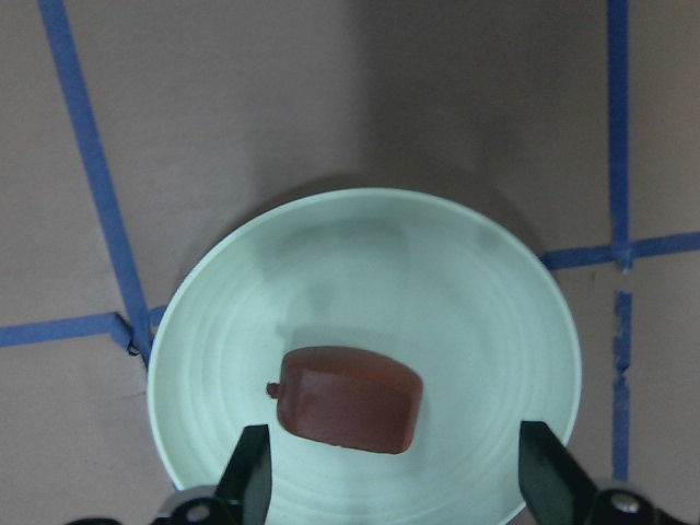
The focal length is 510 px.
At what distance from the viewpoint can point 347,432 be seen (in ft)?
0.699

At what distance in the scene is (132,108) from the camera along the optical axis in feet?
0.726

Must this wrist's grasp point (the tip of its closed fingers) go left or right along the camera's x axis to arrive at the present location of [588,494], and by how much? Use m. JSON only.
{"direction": "right", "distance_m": 0.040}

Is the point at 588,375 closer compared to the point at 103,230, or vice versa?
the point at 103,230

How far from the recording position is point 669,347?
27.4cm

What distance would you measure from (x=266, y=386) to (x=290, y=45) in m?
0.158

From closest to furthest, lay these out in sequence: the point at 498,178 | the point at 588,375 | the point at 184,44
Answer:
the point at 184,44 → the point at 498,178 → the point at 588,375

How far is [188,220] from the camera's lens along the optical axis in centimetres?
23.5

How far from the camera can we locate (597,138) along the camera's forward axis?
24.2cm

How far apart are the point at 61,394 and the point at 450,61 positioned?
0.802 feet

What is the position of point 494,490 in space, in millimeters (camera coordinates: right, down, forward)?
(74, 118, 265)

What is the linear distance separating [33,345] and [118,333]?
0.133ft

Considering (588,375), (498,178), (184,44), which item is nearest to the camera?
(184,44)

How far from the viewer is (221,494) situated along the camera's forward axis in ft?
0.373

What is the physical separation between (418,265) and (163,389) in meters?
0.131

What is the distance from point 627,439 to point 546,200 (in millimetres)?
149

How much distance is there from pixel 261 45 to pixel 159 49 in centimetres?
4.4

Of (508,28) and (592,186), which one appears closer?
(508,28)

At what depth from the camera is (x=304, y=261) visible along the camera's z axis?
0.238 meters

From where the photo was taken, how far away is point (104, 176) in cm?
22.7

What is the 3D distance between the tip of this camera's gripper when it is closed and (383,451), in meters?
0.060

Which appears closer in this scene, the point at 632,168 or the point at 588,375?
the point at 632,168

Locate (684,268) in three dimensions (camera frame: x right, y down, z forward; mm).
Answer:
(172, 2, 263)

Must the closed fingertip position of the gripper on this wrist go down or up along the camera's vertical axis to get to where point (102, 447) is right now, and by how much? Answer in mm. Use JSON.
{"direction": "down", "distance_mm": 36}

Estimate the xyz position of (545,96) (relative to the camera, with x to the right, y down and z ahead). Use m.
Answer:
(0.089, -0.078, 0.235)

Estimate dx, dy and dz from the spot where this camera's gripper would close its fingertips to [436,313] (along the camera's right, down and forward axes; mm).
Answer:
(29, -33, 91)

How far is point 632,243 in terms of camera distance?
0.257m
